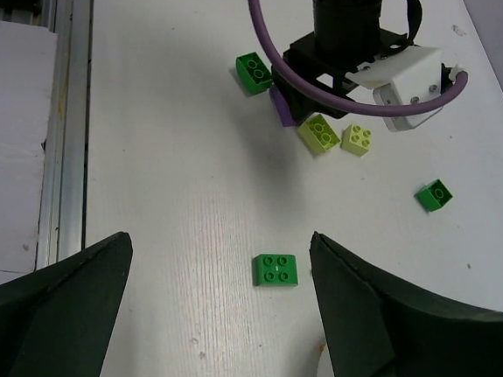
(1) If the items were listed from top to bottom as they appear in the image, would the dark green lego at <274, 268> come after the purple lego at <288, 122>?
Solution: Yes
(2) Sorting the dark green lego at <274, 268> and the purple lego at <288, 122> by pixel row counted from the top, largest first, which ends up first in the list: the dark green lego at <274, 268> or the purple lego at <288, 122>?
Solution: The dark green lego
